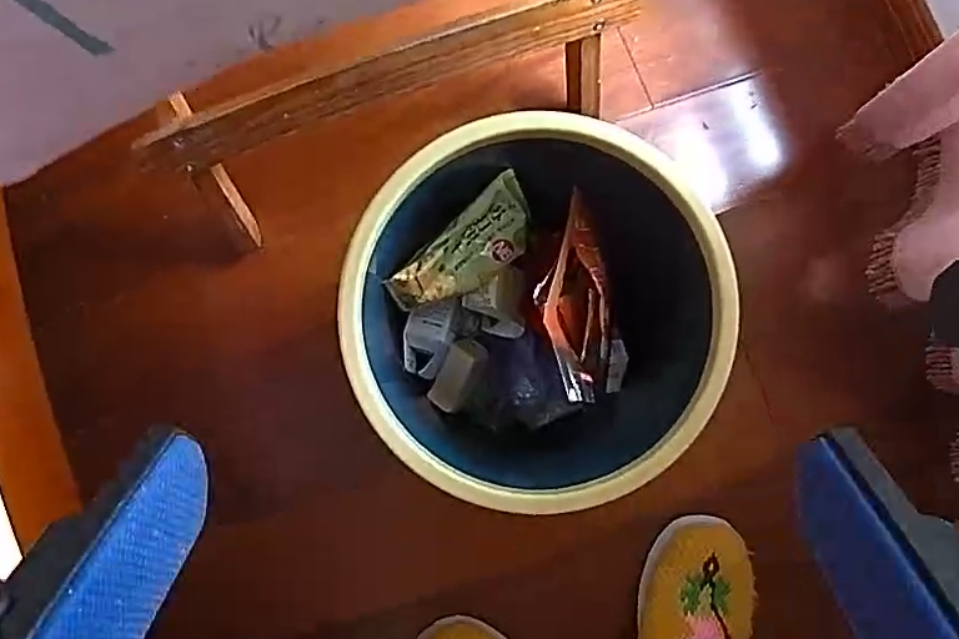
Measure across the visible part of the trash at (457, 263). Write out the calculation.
Real size ≈ 11.6 cm
Edge pixels: (408, 310), (525, 200)
Size in the image = √((525 - 408)² + (310 - 200)²) = 161 px
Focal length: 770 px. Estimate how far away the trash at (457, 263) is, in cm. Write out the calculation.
Distance from the camera = focal length × real size / size in the image = 770 × 11.6 / 161 = 55.5 cm
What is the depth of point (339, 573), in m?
0.643
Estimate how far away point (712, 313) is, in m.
0.460
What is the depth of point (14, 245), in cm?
67.0
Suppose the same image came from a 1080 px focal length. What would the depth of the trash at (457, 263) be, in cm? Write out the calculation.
Distance from the camera = focal length × real size / size in the image = 1080 × 11.6 / 161 = 77.8 cm
